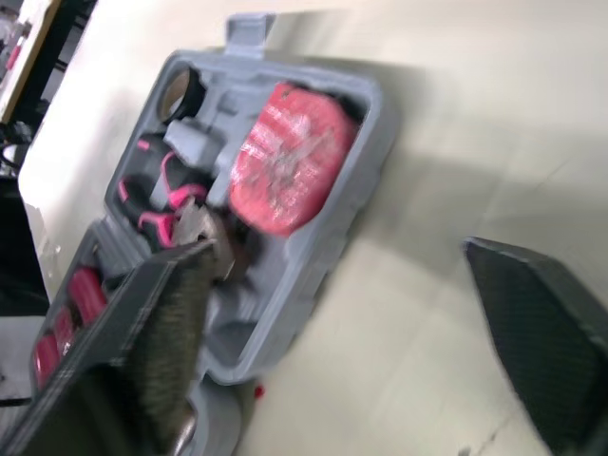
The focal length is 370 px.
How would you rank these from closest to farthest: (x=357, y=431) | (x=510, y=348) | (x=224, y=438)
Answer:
(x=510, y=348) < (x=357, y=431) < (x=224, y=438)

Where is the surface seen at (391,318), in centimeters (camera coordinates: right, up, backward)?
(2.6, -2.8, -11.4)

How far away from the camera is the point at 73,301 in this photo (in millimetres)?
264

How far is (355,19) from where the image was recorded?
0.156 metres

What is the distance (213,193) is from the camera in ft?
0.594

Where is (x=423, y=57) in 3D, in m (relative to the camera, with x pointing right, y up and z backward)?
(0.040, 0.058, -0.129)

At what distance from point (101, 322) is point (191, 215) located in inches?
4.84

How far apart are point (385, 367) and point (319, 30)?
0.480 ft

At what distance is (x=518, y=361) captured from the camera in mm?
76

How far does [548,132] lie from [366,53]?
0.077 m

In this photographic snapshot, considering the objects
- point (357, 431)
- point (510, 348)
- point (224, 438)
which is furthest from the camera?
point (224, 438)

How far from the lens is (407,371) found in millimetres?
108

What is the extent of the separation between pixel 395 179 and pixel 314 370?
70 millimetres

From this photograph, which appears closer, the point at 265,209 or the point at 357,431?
the point at 357,431

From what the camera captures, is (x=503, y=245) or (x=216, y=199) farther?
(x=216, y=199)

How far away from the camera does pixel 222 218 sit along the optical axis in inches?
6.80

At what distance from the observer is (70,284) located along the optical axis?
0.888ft

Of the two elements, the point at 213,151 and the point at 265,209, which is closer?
the point at 265,209

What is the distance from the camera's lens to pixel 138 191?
244mm

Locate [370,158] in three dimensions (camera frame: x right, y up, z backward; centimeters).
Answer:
(2.1, 2.3, -12.3)

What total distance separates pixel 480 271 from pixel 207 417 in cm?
10.8

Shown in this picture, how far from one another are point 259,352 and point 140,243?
12.8cm

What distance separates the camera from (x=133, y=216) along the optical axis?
0.761 ft
